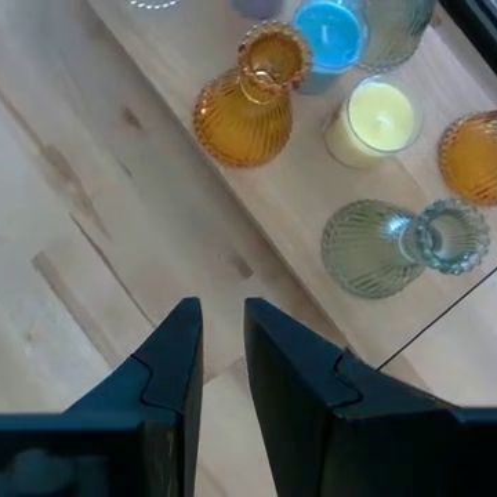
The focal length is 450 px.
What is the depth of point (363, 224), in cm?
31.3
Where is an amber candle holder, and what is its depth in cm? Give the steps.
Position in the image: (242, 118)
Edges: (227, 72), (292, 123)
Span in pixels = √((292 − 227)² + (123 − 72)²) = 83 px
Real span ≈ 5.3 cm
Depth = focal length × real span ÷ span in pixels = 450 × 5.3 ÷ 83 = 28.7 cm
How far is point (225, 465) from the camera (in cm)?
33.5
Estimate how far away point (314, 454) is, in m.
0.065
